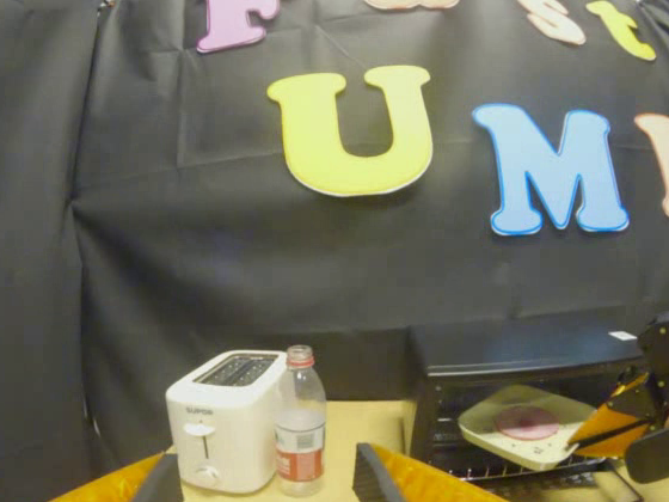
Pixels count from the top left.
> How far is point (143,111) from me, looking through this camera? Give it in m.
0.819 meters
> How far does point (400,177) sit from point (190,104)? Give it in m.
0.541 meters
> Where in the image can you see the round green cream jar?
I can't spot any round green cream jar.
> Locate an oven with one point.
(504,354)
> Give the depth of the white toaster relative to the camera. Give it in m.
0.390 meters
